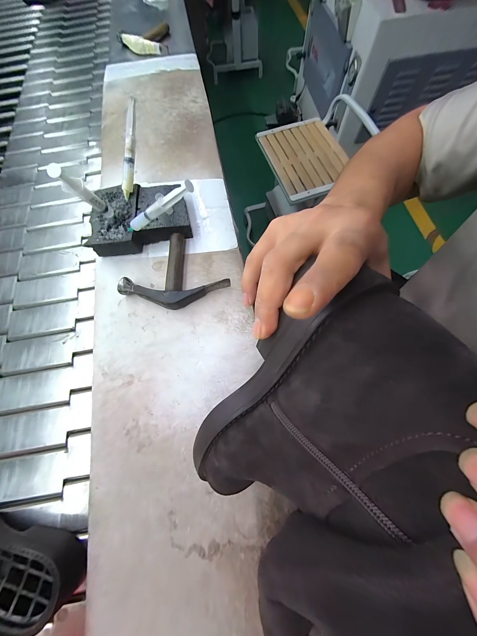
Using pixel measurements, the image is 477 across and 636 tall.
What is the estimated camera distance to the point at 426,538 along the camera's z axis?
3.49 inches

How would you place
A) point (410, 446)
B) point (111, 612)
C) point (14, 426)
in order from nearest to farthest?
point (410, 446)
point (111, 612)
point (14, 426)

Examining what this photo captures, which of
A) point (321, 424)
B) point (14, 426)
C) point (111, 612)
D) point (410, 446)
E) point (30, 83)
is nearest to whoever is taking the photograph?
point (410, 446)

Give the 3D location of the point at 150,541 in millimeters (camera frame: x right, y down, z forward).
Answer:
(-101, 257, 251)

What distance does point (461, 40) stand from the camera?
86.2cm

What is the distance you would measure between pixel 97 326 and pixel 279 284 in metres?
0.321

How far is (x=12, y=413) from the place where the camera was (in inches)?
13.99

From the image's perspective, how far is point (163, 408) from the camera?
11.84 inches

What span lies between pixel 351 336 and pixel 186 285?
0.291m

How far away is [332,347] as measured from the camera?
4.89 inches

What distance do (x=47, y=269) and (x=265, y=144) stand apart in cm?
87.7

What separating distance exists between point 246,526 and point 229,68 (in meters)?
2.712

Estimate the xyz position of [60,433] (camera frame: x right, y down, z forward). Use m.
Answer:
(-0.279, 0.182, 0.343)

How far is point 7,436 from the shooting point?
345 millimetres

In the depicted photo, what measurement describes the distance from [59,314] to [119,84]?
61.5 cm

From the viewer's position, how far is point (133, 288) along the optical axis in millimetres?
340

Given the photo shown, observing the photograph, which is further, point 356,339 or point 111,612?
point 111,612

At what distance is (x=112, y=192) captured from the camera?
392mm

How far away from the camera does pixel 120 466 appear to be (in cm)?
27.7

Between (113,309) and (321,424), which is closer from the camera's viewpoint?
(321,424)

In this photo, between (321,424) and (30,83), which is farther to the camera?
(30,83)

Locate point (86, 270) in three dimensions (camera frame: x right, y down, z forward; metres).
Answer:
(-0.307, -0.095, 0.442)

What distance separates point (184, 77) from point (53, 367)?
75.3 centimetres
